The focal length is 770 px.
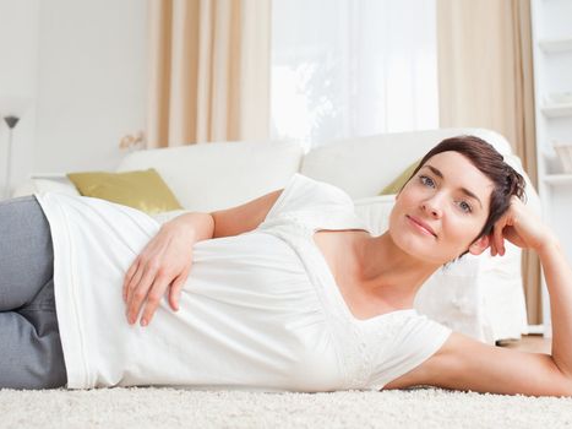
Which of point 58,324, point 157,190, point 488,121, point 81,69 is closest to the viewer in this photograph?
point 58,324

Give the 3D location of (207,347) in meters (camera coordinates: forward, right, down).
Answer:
(1.32, -0.13, 0.23)

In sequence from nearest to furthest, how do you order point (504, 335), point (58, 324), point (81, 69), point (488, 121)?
point (58, 324) → point (504, 335) → point (488, 121) → point (81, 69)

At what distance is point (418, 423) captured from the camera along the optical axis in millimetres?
1065

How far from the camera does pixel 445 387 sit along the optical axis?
4.53 ft

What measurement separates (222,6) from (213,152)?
1.45 metres

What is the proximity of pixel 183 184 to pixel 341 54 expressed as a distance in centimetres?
146

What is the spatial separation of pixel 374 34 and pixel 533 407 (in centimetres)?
339

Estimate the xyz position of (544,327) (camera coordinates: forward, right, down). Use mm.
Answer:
(3432, 1153, 505)

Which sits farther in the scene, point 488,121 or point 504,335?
point 488,121

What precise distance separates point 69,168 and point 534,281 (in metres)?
3.11

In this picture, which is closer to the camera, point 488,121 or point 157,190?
point 157,190

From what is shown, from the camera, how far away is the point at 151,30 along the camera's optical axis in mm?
4805

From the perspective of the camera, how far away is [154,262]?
51.6 inches

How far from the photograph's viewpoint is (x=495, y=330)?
97.9 inches

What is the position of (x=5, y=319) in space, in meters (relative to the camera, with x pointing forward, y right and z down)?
(1.33, -0.49, 0.18)

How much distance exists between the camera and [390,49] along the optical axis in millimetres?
4291

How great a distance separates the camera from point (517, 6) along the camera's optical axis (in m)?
4.01

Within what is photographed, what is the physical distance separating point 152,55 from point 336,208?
355cm

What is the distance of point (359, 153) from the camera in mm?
3087

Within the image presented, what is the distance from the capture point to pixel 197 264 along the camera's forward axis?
54.1 inches

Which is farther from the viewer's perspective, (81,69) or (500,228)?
(81,69)

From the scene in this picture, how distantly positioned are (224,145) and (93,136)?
6.23 ft
